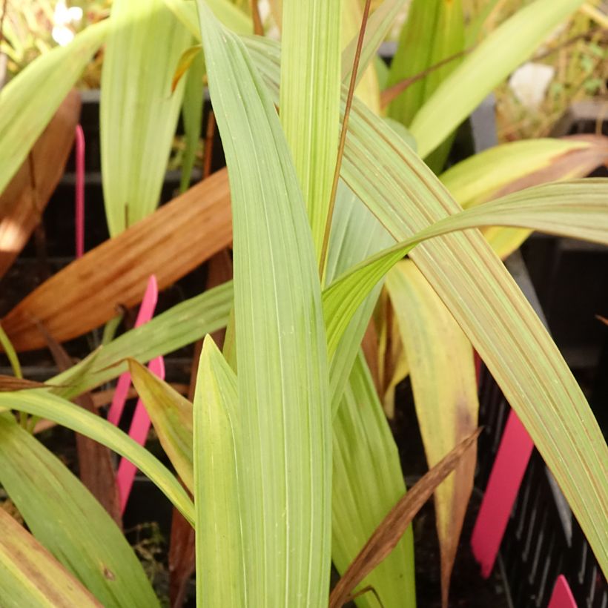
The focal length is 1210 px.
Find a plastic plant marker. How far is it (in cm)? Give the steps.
Pixel: (500, 493)
Edges: (481, 575), (518, 419)
Apparent size = √((518 - 481)² + (575 - 419)²) = 160 px
Physical size ≈ 7.6 cm
Distance = focal length × physical size / apparent size = 1210 × 7.6 / 160 = 57.5 cm
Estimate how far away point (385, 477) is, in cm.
55.4
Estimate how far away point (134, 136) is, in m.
0.694
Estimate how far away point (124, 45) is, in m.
0.685
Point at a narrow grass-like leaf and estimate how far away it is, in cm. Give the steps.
Pixel: (150, 341)
Edges: (55, 390), (231, 298)
Apparent size = √((231 - 55)² + (390 - 298)²) = 199 px
Physical size ≈ 9.6 cm
Distance = focal length × physical size / apparent size = 1210 × 9.6 / 199 = 58.4 cm
